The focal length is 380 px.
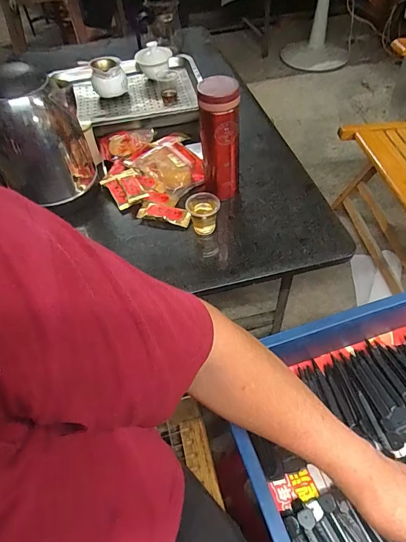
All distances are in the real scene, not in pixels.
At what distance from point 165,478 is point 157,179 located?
0.494 m

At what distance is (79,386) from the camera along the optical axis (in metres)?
0.187

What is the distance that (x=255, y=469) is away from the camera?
0.361m

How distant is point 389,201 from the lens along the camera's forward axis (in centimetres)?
126.0

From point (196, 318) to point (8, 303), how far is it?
0.500 feet

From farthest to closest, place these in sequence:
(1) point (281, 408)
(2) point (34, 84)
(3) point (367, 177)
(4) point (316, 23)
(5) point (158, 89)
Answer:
(4) point (316, 23) → (3) point (367, 177) → (5) point (158, 89) → (2) point (34, 84) → (1) point (281, 408)

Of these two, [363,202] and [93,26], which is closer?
[363,202]

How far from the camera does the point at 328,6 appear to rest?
1958mm

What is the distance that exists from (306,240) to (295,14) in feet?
6.337

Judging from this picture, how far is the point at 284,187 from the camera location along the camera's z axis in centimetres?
67.3

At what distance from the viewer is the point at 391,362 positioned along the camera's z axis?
48.2cm

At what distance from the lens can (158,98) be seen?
84.8cm

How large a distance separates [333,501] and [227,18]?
237.8 cm

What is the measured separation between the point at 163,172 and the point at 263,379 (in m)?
0.454

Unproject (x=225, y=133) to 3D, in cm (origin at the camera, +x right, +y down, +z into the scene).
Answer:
(3.3, -20.1, 55.4)

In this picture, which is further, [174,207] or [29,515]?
[174,207]

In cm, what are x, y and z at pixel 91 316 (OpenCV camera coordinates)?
(-5.6, 2.3, 19.1)

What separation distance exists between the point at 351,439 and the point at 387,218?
3.643 feet

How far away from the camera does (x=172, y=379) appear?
0.859ft

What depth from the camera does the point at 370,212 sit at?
1.312 meters

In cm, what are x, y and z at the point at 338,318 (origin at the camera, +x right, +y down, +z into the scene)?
(16.6, 5.8, 46.4)

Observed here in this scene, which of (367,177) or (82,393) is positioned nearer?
(82,393)

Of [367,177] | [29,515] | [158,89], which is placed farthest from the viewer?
[367,177]
